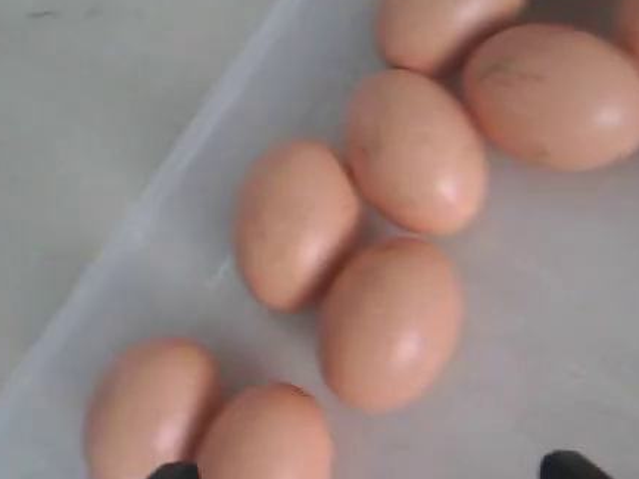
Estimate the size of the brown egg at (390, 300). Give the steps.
True span ≈ 5.3 cm
Edges: (390, 240), (390, 408)
Span in pixels = 408 − 240 = 168 px
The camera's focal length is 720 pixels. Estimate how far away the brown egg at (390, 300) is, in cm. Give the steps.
Depth = focal length × true span / span in pixels = 720 × 5.3 / 168 = 22.7 cm
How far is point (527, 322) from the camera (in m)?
0.251
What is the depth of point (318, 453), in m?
0.229
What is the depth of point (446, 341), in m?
0.216
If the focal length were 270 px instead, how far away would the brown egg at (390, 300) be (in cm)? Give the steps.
Depth = focal length × true span / span in pixels = 270 × 5.3 / 168 = 8.5 cm
